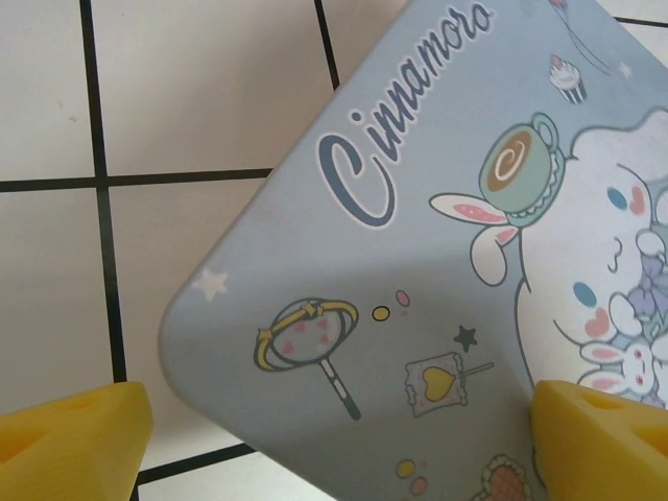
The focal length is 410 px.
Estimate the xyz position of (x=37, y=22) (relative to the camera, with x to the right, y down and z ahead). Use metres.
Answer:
(-0.109, -0.085, 0.151)

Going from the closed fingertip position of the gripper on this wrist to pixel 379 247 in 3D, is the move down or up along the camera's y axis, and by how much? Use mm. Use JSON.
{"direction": "up", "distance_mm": 35}

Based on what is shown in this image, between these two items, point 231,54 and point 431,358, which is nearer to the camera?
point 431,358

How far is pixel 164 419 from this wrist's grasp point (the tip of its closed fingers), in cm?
7.2

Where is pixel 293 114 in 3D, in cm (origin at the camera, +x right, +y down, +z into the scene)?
(-1.6, -5.9, 17.7)

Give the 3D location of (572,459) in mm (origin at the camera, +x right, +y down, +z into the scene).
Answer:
(46, 40, 79)

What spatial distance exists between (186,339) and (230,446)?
0.083 m

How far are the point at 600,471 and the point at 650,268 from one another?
7.1 cm

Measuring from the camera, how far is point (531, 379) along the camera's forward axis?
3.71 inches

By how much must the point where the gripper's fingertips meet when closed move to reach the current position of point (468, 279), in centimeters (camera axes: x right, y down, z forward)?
(3.0, -2.8, 0.0)

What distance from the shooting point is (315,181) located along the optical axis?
0.087m

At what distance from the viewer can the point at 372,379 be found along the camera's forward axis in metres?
0.082

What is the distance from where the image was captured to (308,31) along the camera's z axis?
0.190m

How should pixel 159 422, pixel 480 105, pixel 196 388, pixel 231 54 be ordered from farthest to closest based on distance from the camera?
1. pixel 231 54
2. pixel 159 422
3. pixel 480 105
4. pixel 196 388

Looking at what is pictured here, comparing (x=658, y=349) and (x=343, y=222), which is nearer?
(x=343, y=222)

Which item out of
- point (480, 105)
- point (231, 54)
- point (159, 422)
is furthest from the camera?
point (231, 54)

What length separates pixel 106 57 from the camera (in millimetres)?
157

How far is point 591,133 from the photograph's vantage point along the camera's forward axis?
12.0cm

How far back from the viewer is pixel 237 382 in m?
0.074

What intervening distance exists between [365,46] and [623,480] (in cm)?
19.3

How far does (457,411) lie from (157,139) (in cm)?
13.8

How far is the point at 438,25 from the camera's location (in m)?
0.109

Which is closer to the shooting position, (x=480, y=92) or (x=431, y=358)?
(x=431, y=358)

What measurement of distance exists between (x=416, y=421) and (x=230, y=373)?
0.126ft

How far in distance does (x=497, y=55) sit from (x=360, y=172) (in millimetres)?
59

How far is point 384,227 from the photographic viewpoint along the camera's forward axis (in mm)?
90

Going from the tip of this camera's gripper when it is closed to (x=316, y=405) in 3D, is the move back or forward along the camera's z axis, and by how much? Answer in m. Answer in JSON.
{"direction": "back", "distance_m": 0.017}
